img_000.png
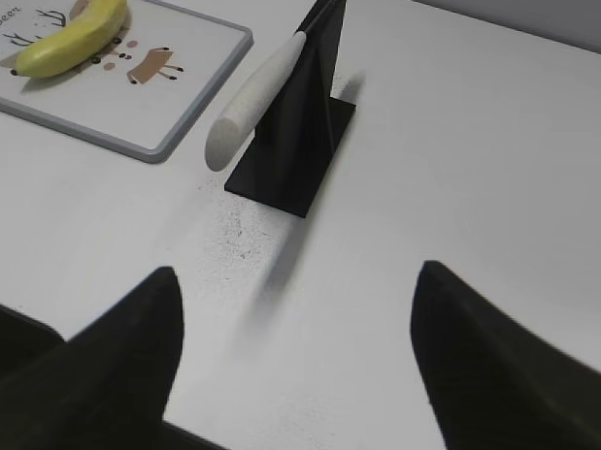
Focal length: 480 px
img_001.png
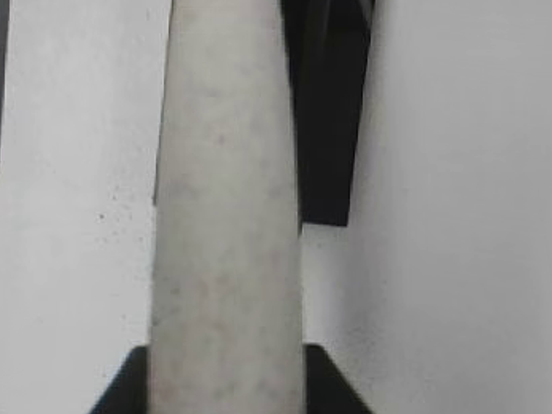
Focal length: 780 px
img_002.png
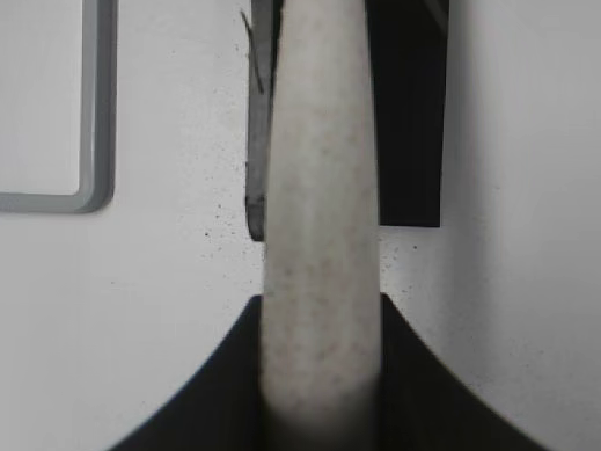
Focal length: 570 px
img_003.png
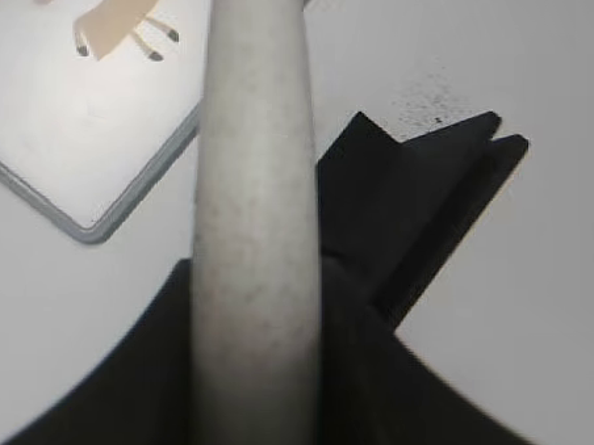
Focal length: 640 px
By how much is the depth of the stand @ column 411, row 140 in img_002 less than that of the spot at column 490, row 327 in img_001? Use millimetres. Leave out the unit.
96
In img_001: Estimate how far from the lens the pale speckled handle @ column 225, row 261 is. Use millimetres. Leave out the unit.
92
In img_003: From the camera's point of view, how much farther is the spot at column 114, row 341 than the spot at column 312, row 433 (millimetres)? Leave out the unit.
261
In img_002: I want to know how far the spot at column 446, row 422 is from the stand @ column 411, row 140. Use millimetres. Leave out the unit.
173
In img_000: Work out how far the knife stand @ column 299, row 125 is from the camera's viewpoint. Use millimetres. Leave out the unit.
405
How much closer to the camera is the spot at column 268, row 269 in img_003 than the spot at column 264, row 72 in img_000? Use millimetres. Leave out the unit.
207
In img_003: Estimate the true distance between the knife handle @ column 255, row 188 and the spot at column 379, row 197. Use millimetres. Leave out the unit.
248
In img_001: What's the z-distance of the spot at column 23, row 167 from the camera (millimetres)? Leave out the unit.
313
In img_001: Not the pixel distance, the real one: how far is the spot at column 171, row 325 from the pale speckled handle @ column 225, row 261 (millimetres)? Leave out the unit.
10
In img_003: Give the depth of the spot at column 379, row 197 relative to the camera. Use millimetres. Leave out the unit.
336
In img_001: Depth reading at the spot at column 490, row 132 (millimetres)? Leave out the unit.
321
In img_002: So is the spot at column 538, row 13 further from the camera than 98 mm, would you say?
Yes.
